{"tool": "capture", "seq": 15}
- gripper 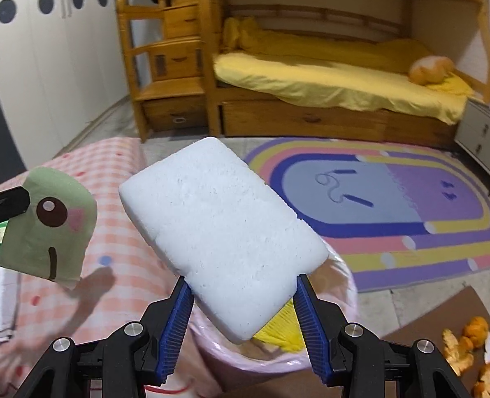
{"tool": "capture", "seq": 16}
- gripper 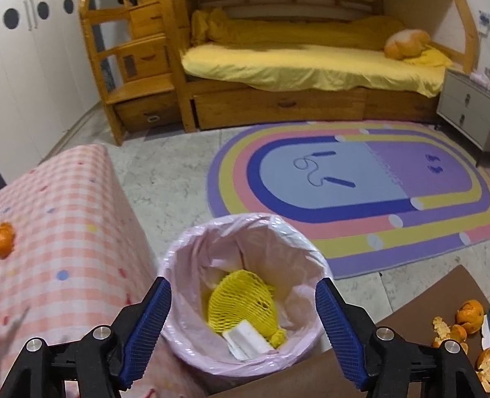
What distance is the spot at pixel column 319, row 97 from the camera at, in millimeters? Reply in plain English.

Around 1233 millimeters.

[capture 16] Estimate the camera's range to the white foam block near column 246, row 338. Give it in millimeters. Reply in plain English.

Estimated at 426 millimeters.

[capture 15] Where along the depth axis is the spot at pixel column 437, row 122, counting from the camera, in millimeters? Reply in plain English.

It's 1187 millimeters away.

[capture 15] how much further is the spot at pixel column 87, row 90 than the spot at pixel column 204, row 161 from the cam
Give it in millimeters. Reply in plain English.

That's about 1441 millimeters.

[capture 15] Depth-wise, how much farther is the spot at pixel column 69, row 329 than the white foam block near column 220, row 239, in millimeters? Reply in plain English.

Something like 50 millimeters.

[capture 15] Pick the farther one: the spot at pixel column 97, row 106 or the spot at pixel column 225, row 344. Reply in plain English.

The spot at pixel column 97, row 106 is further.

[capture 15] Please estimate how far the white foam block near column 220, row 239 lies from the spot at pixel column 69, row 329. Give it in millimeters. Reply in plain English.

~184 millimeters

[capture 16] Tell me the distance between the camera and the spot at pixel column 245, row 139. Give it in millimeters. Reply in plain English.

That's 1224 millimeters.

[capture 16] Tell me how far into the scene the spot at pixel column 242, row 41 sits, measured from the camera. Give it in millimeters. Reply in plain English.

Its depth is about 1752 millimeters.

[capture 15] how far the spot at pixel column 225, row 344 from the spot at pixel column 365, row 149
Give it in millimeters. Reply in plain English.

Roughly 1273 millimeters in a straight line.

